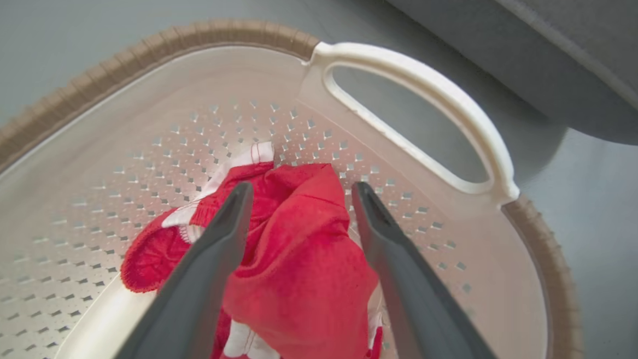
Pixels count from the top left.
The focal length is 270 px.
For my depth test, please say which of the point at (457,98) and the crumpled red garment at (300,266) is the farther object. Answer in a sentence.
That's the crumpled red garment at (300,266).

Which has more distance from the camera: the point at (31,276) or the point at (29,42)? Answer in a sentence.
I think the point at (29,42).

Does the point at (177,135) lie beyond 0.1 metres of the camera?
Yes.

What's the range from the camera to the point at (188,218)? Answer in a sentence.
The point at (188,218) sits about 0.195 metres away.

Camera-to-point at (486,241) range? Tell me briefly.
0.139 metres from the camera.

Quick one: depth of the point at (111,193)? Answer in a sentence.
It's roughly 0.156 metres from the lens.

